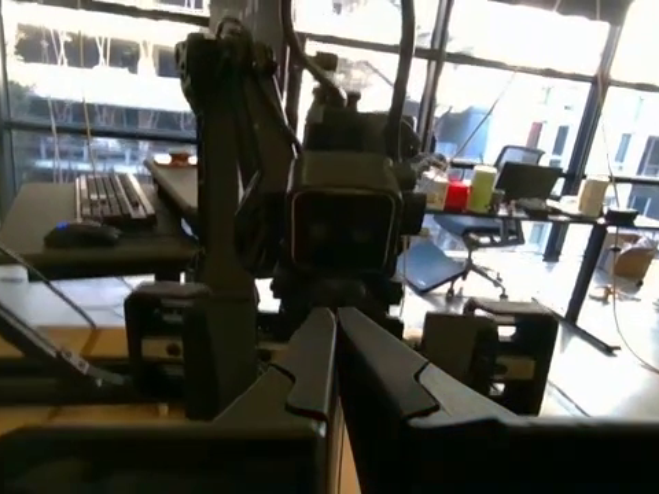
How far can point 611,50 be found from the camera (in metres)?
3.772

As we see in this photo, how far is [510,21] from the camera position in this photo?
3509 millimetres

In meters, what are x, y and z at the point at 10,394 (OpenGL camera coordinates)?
(-0.353, -0.163, -0.463)

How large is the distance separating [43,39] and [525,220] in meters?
3.206

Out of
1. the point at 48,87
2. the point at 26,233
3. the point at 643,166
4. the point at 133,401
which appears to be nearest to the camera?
the point at 133,401

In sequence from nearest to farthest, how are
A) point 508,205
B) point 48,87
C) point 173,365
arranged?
point 173,365
point 508,205
point 48,87

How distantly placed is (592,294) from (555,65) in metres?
1.858

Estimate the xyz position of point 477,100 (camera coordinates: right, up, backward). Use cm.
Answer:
(117.2, 117.2, -364.0)

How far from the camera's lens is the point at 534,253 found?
4.295 metres

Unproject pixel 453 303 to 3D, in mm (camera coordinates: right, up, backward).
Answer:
(847, -392, -3131)

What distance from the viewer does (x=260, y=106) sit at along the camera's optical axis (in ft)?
1.162

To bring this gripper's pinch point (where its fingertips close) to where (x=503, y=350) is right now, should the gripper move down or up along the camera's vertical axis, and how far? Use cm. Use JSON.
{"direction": "down", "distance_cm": 2.6}

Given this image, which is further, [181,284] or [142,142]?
[142,142]

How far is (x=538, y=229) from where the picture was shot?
13.676ft

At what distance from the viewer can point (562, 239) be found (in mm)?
4134

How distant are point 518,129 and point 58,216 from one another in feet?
12.127

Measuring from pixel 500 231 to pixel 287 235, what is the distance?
3.328 meters

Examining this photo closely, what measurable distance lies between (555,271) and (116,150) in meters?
3.688

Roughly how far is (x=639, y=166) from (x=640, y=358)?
2.320m

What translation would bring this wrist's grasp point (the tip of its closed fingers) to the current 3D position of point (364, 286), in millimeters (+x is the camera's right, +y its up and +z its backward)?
(13, 1, -95)

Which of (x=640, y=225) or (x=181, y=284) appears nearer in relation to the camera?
(x=181, y=284)

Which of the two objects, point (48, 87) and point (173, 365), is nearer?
point (173, 365)

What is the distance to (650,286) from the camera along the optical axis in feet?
13.268

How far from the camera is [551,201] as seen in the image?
2.719 meters

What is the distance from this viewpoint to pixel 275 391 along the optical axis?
0.210 feet

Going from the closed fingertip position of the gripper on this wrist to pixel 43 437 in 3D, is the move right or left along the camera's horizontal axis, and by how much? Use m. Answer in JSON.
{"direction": "left", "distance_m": 0.025}

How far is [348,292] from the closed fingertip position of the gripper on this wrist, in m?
0.089
